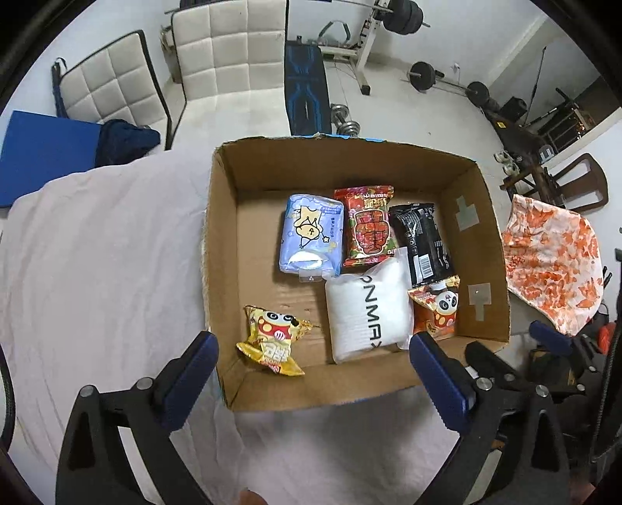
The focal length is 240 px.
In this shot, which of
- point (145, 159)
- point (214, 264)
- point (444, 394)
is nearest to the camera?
point (444, 394)

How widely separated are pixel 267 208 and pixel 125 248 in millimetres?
224

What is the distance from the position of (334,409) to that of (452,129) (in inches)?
79.03

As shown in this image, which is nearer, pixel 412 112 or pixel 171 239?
pixel 171 239

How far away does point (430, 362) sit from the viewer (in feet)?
0.291

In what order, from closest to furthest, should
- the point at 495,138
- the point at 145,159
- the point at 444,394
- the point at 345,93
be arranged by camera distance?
the point at 444,394 → the point at 145,159 → the point at 345,93 → the point at 495,138

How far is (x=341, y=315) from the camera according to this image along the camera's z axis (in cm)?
25.7

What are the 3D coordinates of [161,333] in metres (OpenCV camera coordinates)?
(-0.197, 0.094, 0.258)

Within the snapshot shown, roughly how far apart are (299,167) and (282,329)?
0.186 metres

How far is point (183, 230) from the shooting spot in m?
0.292

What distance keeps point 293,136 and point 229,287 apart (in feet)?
0.559

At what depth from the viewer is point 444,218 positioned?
13.40 inches

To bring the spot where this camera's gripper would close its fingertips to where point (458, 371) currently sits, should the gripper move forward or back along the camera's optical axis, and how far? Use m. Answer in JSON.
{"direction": "back", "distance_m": 0.056}

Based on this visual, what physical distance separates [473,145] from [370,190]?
6.097 ft

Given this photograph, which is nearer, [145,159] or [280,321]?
[280,321]

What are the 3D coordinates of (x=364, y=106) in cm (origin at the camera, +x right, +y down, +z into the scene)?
(34.5, -102.8, 132.0)

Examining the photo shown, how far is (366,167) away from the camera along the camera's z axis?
10.93 inches

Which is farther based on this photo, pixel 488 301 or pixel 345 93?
pixel 345 93

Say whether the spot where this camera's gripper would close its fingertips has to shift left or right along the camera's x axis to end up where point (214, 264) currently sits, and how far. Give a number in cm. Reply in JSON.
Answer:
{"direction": "left", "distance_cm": 8.7}

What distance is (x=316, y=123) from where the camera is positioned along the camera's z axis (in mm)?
1104

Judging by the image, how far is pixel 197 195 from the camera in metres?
0.306

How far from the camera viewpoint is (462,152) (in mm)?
1377

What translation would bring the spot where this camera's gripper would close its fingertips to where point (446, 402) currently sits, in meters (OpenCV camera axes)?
(0.053, 0.021, -0.060)

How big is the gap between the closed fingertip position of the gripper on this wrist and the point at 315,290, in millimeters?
168

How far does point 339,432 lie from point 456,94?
2724 mm

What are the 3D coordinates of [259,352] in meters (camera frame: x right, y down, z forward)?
(-0.054, 0.093, 0.229)

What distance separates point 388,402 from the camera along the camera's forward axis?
27.8 centimetres
